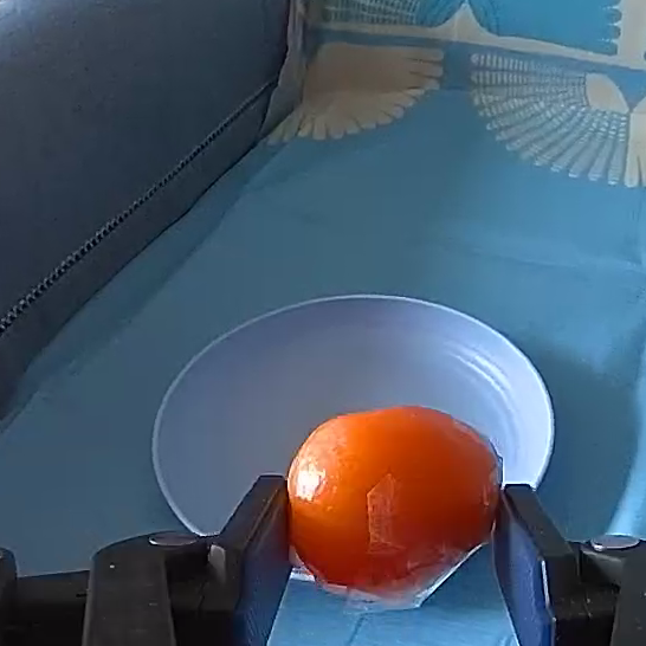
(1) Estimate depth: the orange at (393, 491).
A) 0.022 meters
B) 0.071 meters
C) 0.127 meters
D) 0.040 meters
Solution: C
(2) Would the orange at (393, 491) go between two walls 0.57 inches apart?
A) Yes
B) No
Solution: B
